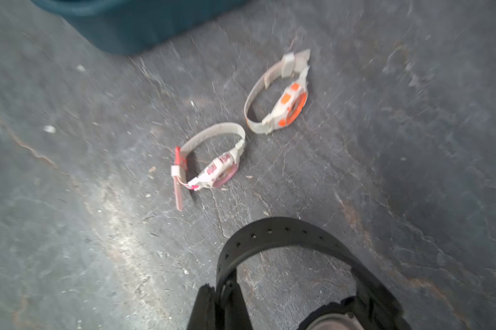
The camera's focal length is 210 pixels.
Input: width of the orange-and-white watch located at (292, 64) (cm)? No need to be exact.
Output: 4 cm
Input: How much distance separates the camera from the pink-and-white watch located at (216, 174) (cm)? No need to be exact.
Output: 16 cm
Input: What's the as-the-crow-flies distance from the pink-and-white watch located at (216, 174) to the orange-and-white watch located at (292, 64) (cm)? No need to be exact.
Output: 11 cm
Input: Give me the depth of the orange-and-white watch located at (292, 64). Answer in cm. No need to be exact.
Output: 17 cm
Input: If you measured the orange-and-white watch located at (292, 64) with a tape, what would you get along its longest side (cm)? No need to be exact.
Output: 8 cm
